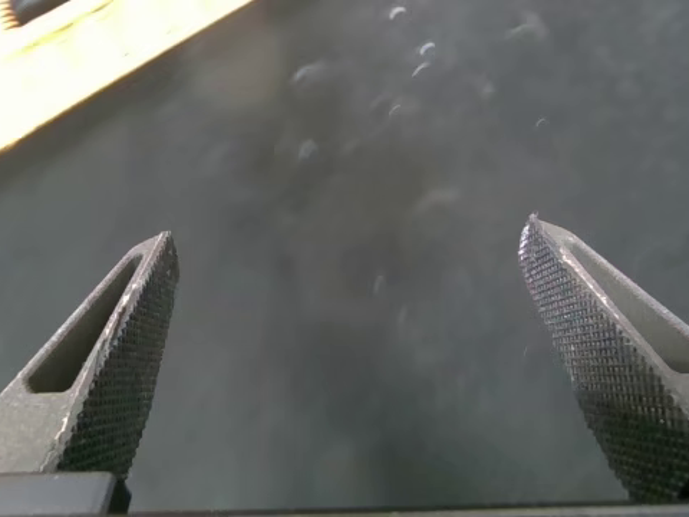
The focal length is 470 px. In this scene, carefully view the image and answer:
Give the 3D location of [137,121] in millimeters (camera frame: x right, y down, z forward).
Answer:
(-141, -93, 304)

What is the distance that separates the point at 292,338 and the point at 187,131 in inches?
6.08

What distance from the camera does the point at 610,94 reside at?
330mm

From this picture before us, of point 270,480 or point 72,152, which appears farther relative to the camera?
point 72,152

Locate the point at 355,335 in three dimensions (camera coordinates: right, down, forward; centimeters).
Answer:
(0.6, 4.7, 28.3)

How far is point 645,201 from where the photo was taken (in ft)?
1.038

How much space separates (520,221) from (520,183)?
1.04 inches

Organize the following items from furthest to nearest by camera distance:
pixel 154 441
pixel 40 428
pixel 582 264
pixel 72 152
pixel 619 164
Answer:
pixel 619 164
pixel 72 152
pixel 154 441
pixel 582 264
pixel 40 428

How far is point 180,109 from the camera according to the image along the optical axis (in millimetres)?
307

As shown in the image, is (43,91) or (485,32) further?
(485,32)

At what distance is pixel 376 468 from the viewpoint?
0.269m

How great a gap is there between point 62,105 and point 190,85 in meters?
0.086

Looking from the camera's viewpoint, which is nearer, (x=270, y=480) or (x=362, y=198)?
(x=270, y=480)

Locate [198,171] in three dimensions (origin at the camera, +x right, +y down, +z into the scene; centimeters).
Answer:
(-9.6, -5.7, 29.9)

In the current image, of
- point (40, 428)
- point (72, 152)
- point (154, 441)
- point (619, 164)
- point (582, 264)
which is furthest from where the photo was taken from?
point (619, 164)

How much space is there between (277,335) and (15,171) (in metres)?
0.208

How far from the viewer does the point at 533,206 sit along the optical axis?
309 millimetres

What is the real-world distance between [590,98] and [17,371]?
1.350 ft

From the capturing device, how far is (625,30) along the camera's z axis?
0.341m

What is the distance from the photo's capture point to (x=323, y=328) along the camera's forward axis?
28.3 cm

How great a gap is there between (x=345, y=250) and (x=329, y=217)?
0.078ft

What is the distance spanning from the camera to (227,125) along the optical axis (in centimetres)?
30.6

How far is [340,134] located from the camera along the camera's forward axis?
1.014 feet
